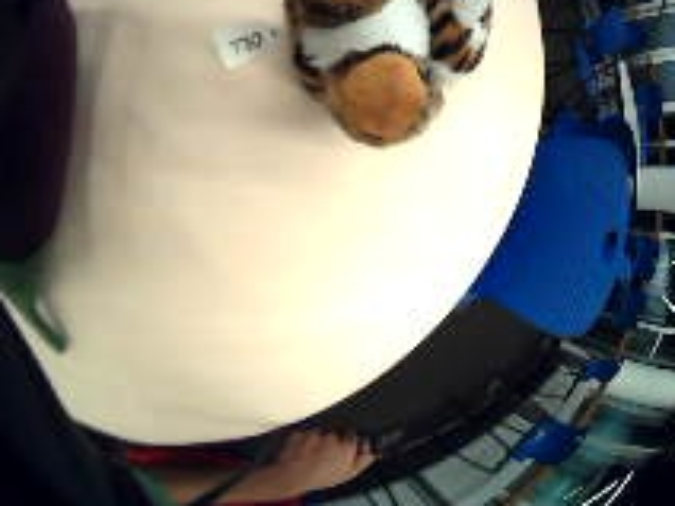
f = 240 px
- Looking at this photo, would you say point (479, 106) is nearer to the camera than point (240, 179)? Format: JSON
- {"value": false}
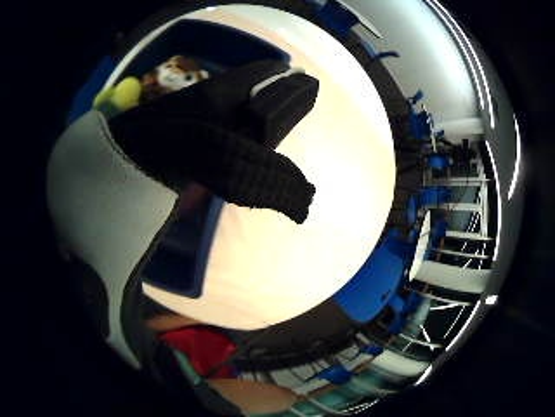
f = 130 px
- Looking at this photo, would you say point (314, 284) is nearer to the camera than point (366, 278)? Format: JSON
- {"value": true}
